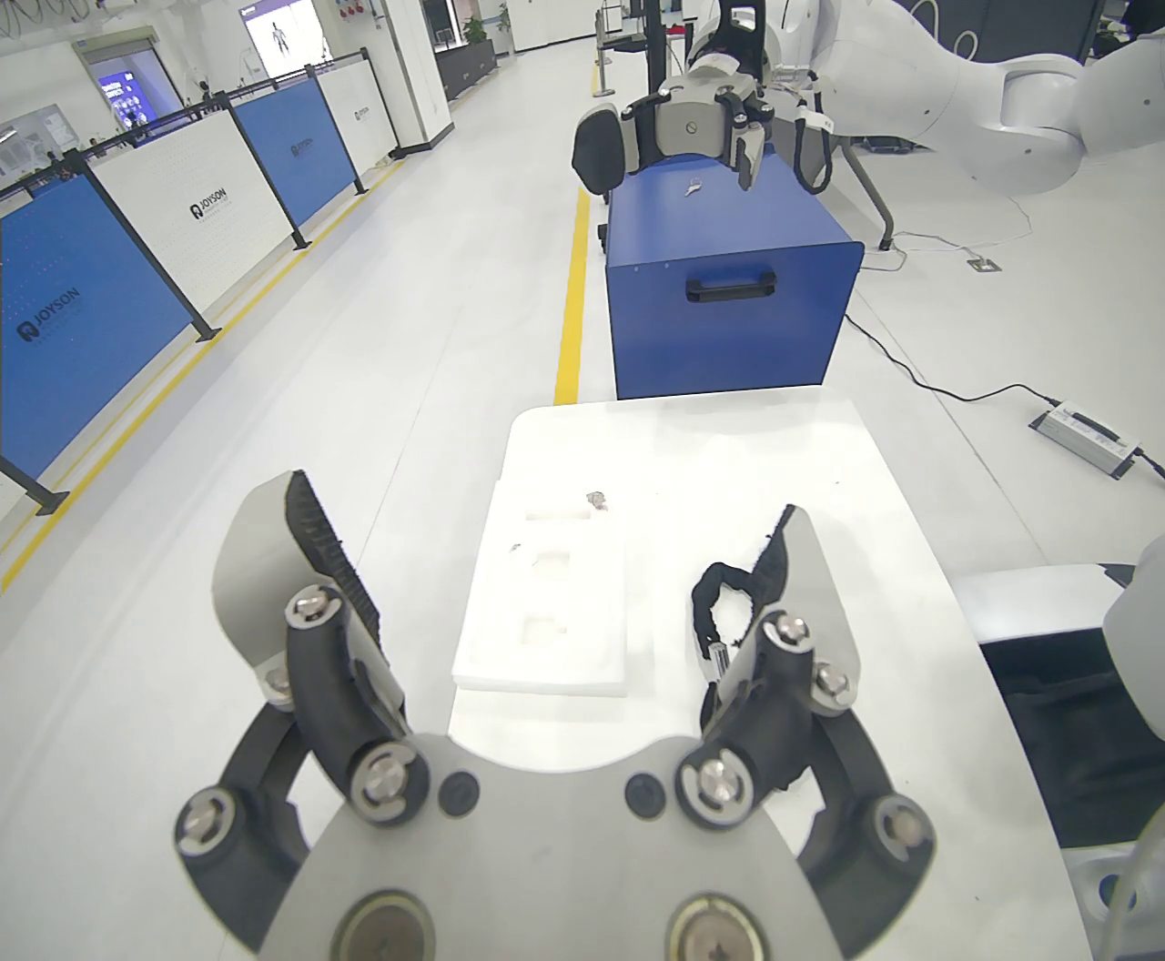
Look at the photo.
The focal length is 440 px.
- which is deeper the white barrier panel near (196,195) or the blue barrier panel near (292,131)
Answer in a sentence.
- Measured from the camera, the farther of the white barrier panel near (196,195) and the blue barrier panel near (292,131) is the blue barrier panel.
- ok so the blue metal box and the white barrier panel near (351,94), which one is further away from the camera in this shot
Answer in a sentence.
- Seen from the camera, of the blue metal box and the white barrier panel near (351,94) the further one is the white barrier panel.
